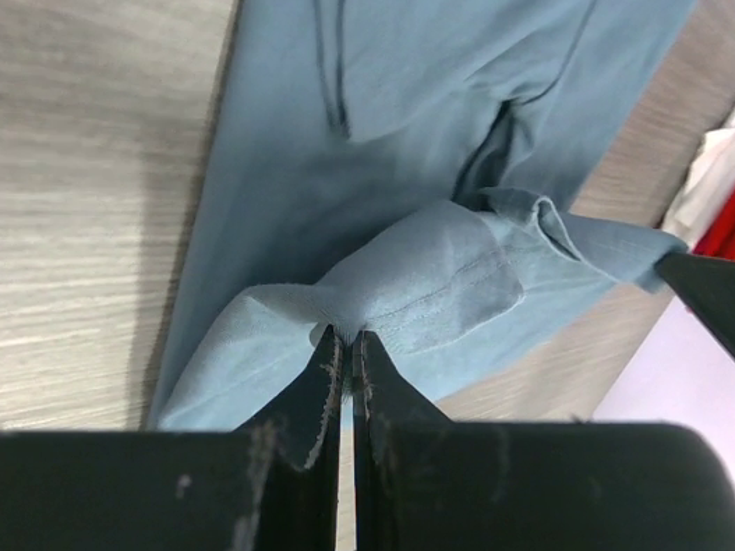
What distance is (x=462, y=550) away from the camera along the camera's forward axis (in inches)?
1.17

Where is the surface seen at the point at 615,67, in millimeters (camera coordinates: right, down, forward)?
(120, -100, 261)

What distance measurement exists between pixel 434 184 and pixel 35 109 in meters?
0.157

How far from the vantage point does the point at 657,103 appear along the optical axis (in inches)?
13.92

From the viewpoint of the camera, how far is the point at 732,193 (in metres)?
0.436

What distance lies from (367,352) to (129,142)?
3.82 inches

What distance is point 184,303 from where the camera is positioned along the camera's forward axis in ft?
0.652

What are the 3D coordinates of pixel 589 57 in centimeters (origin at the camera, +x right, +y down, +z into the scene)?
(10.2, -10.0, 24.8)

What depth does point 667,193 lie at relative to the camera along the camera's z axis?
45.5cm

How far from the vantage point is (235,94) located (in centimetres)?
16.9

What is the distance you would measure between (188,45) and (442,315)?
11.7cm

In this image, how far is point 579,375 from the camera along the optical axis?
0.602 m

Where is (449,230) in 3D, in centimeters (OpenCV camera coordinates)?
(3.0, -1.6, 19.7)

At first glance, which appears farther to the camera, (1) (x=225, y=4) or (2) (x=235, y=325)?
(2) (x=235, y=325)

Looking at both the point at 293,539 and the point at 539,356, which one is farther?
the point at 539,356

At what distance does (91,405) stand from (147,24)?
0.138 meters

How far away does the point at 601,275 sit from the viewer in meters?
0.276

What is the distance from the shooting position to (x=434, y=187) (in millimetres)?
245

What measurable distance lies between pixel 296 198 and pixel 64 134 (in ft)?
0.271

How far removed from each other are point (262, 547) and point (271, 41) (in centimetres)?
16.2

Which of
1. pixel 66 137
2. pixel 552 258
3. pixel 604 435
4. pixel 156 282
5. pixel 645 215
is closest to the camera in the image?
pixel 604 435

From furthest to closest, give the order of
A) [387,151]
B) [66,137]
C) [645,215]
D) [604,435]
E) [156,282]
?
1. [645,215]
2. [387,151]
3. [156,282]
4. [66,137]
5. [604,435]

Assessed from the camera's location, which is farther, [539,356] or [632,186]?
[539,356]
